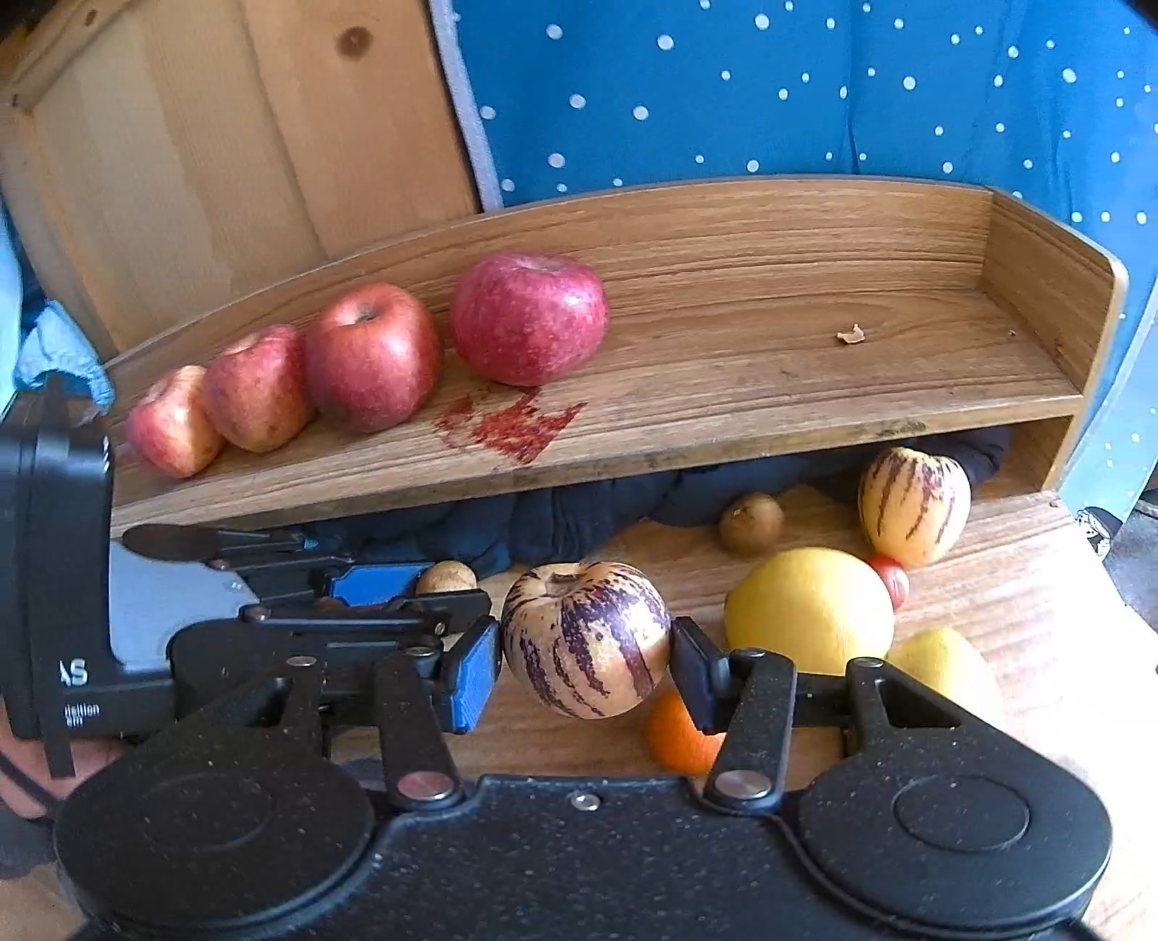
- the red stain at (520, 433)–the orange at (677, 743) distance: 5.3 in
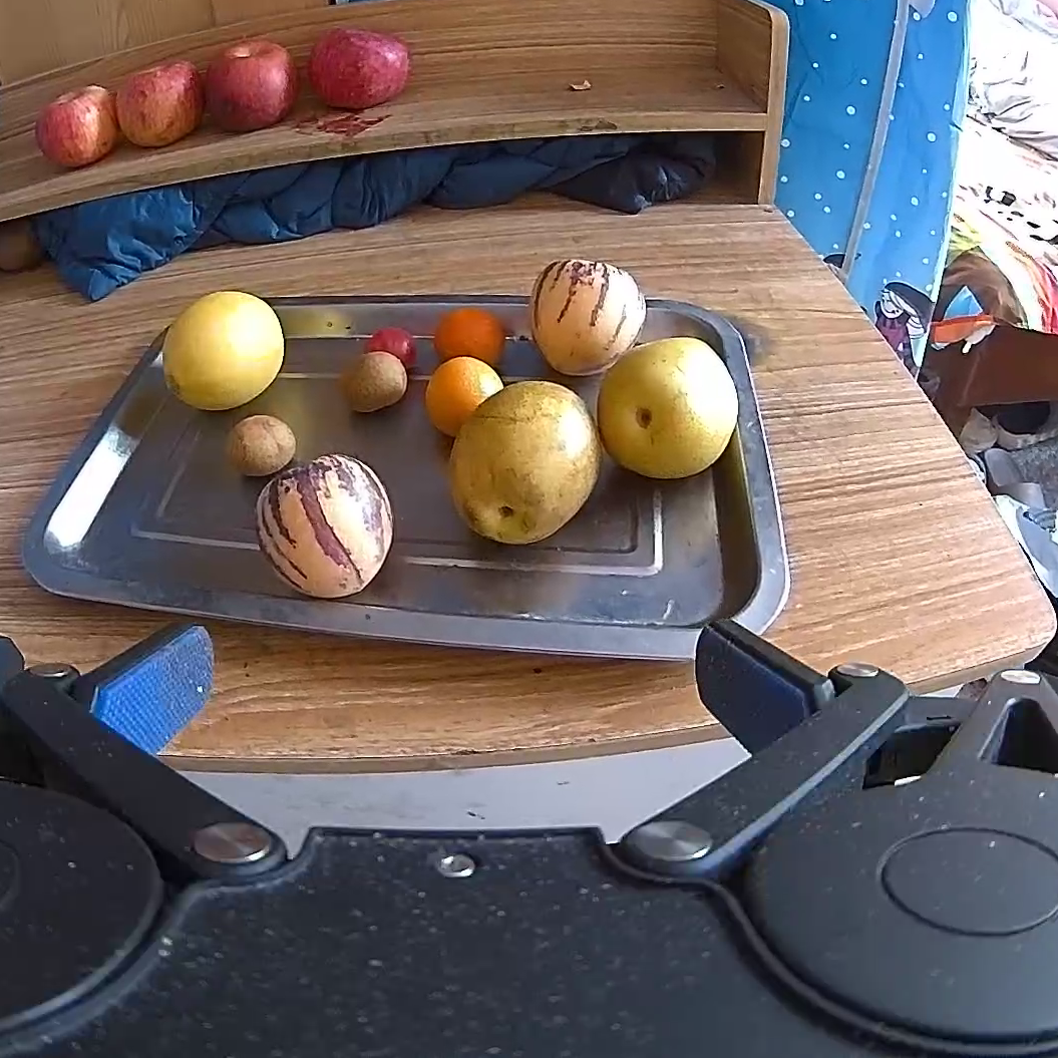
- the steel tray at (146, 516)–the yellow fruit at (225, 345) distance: 3.3 in
